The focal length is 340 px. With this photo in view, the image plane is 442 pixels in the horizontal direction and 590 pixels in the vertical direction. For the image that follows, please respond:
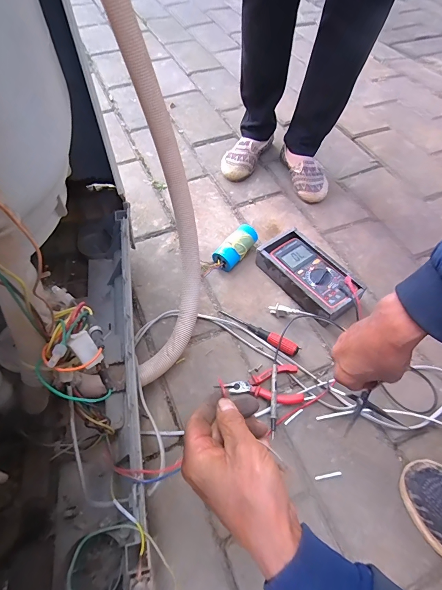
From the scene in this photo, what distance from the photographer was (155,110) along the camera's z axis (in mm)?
469

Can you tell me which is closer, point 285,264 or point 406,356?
point 406,356

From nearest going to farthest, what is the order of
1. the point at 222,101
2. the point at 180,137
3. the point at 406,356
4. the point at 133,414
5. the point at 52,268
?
the point at 406,356 → the point at 133,414 → the point at 52,268 → the point at 180,137 → the point at 222,101

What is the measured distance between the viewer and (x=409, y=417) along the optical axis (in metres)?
0.542

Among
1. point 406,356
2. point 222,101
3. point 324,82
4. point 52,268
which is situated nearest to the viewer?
point 406,356

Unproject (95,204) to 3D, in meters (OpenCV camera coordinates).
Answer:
(-0.263, -0.190, 0.709)

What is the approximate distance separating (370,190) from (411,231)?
0.516ft

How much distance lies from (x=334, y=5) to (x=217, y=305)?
0.620 m

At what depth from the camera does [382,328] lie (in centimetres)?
35.1

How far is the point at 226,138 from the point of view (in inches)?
41.46

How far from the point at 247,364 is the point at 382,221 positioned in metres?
0.501

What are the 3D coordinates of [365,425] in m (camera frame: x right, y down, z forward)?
(0.233, 0.210, 0.543)

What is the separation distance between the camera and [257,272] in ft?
2.359

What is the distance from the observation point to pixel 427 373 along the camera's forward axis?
59.3 cm

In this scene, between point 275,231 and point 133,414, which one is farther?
point 275,231

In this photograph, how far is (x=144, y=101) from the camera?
18.12 inches

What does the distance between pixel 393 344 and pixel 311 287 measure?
311mm

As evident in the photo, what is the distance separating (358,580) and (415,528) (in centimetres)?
31.7

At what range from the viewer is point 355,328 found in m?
0.400

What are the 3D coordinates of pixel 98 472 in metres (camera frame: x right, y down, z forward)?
(-0.162, 0.234, 0.446)

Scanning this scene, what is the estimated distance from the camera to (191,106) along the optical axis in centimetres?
115.7

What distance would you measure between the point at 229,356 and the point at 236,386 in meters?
0.062

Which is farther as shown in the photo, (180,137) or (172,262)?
(180,137)
